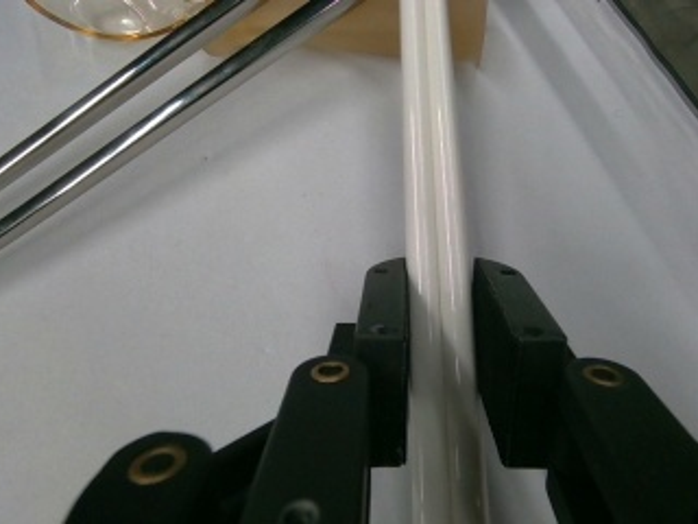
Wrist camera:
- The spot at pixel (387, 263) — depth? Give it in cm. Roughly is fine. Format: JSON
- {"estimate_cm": 11}
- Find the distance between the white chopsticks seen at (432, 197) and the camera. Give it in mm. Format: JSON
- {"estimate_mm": 98}
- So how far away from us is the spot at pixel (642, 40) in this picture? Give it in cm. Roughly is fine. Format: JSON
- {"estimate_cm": 13}
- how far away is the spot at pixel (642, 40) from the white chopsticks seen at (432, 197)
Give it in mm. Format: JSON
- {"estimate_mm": 89}
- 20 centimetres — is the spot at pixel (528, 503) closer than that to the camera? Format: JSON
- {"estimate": true}
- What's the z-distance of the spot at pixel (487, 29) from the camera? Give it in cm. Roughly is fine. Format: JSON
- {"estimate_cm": 14}
